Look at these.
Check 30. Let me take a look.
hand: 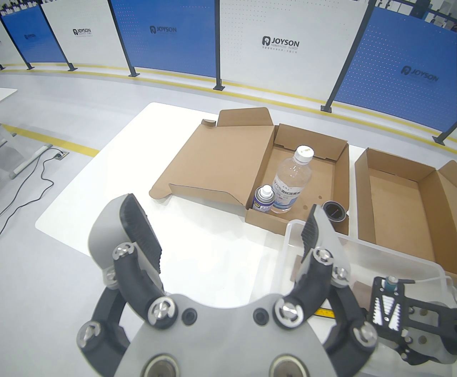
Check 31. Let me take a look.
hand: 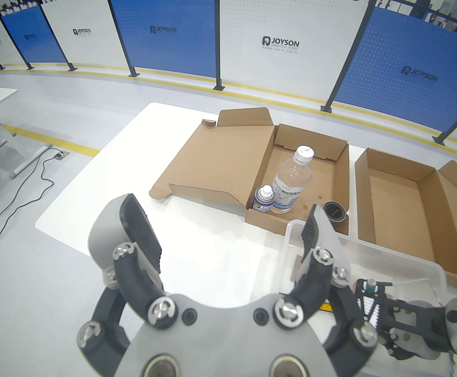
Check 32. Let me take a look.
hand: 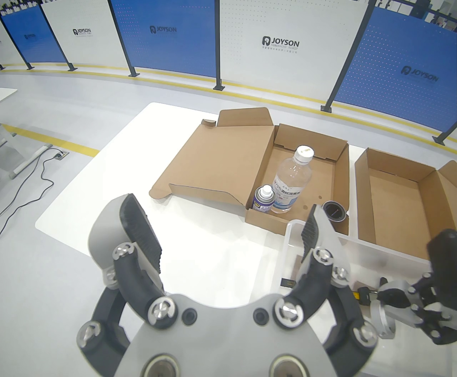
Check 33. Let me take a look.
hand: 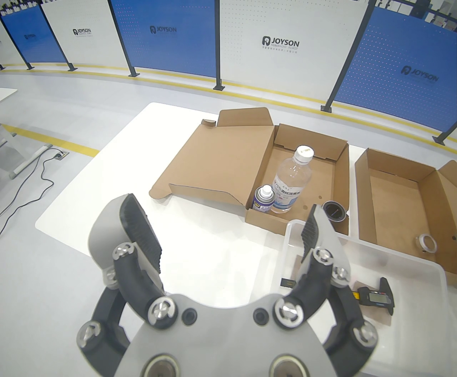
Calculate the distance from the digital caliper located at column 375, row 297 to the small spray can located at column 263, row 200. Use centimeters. 29.3
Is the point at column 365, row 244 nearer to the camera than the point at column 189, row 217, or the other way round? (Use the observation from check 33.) point at column 365, row 244
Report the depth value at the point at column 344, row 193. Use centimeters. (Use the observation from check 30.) 40.8
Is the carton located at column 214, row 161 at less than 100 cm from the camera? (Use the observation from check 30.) yes
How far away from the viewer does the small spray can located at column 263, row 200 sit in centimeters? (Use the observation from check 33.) 34.3
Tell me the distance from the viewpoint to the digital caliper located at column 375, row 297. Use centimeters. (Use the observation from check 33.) 31.4
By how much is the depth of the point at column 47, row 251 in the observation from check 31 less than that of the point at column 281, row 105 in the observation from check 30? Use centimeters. 102.4
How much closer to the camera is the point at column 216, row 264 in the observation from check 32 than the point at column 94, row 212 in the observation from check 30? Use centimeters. 6.7
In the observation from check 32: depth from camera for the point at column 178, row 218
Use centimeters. 42.6
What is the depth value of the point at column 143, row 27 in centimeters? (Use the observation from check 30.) 209.0
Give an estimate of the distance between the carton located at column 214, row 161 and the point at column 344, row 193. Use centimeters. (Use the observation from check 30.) 34.1
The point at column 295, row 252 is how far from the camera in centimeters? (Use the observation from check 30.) 38.2
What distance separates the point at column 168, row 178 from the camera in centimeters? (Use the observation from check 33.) 47.9
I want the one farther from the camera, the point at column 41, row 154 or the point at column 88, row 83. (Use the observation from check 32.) point at column 88, row 83
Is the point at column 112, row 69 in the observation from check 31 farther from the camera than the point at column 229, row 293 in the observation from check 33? yes
